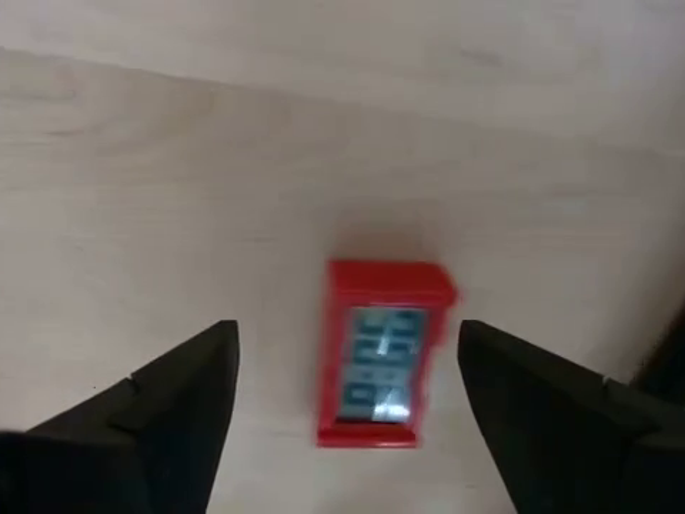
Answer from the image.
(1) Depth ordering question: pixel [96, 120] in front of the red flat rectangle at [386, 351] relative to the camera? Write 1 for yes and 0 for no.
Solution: 1
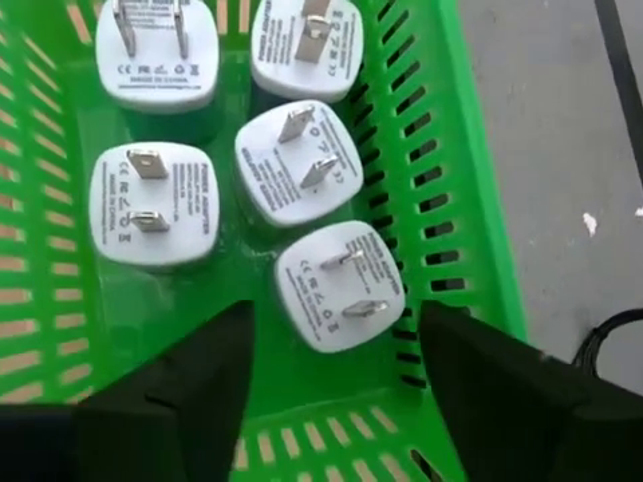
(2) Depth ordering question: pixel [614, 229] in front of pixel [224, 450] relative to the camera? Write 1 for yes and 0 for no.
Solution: 0
